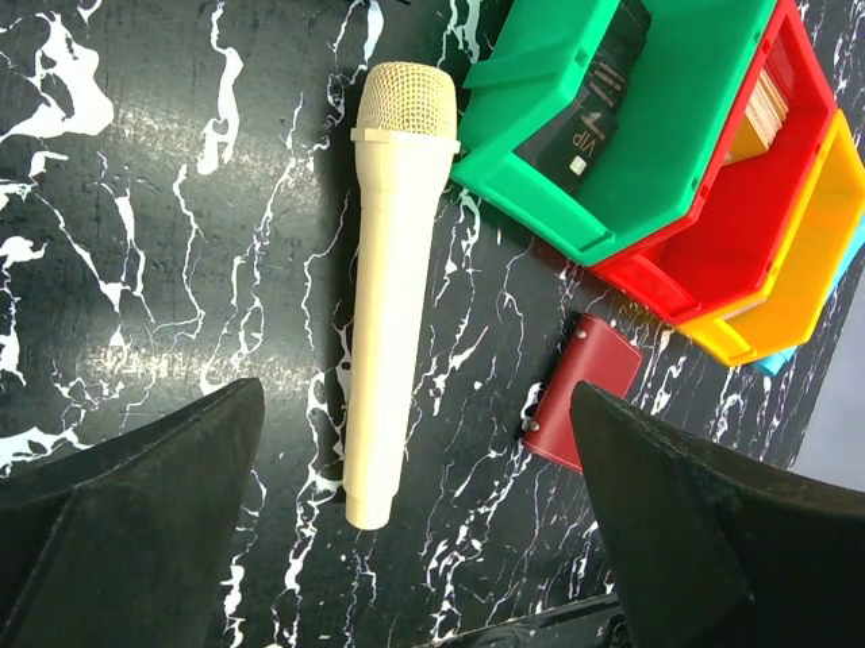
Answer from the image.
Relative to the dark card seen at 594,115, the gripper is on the left.
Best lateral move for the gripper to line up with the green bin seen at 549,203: right.
